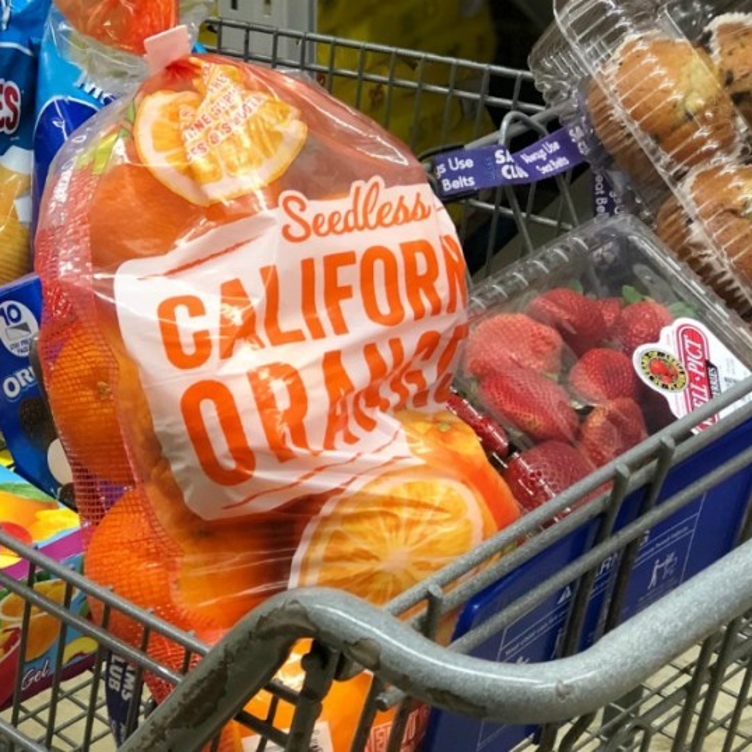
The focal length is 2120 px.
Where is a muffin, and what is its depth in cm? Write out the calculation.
Pixel: (661, 106)
Edges: (594, 78), (738, 141)
Size in pixels = sqrt((738 - 594)^2 + (141 - 78)^2) = 157 px
Physical size: about 10.3 cm
Depth = focal length * physical size / size in pixels = 2120 * 10.3 / 157 = 139.1 cm
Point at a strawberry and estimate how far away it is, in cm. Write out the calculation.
Pixel: (530, 404)
Edges: (482, 380), (575, 428)
Size in pixels = sqrt((575 - 482)^2 + (428 - 380)^2) = 105 px
Physical size: about 6.0 cm
Depth = focal length * physical size / size in pixels = 2120 * 6.0 / 105 = 121.1 cm
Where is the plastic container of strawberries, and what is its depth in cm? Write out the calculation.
Pixel: (596, 352)
Edges: (481, 410), (710, 292)
Size in pixels = sqrt((710 - 481)^2 + (410 - 292)^2) = 258 px
Physical size: about 15.0 cm
Depth = focal length * physical size / size in pixels = 2120 * 15.0 / 258 = 123.3 cm
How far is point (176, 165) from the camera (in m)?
1.150
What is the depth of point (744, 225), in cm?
135.4
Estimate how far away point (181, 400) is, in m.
1.090
